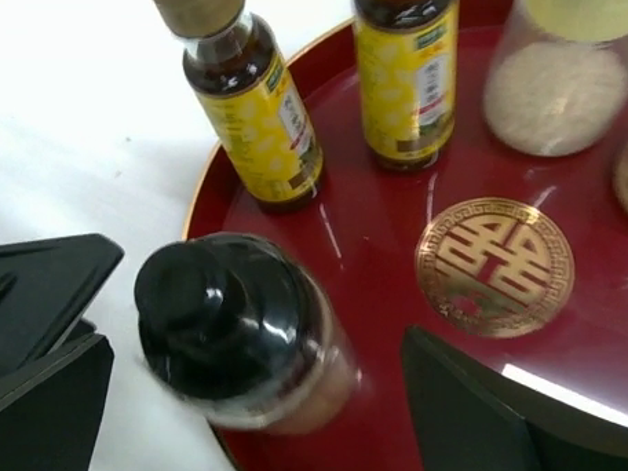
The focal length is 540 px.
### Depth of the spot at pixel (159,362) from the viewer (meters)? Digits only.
0.158

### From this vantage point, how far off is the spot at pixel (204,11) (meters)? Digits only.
0.170

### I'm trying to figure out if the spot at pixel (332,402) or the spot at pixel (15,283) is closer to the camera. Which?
spot at pixel (15,283)

